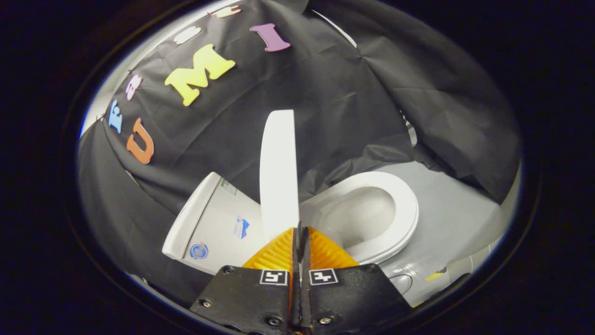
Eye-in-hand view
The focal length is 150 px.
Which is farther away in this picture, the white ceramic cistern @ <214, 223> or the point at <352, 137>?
The point at <352, 137>.
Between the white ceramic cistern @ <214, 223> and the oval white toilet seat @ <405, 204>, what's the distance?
19.7 inches.
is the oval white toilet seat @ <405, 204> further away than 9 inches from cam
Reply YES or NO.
YES.
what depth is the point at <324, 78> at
29.6 inches.
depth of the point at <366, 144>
41.0 inches.
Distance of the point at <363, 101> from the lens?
32.8 inches.
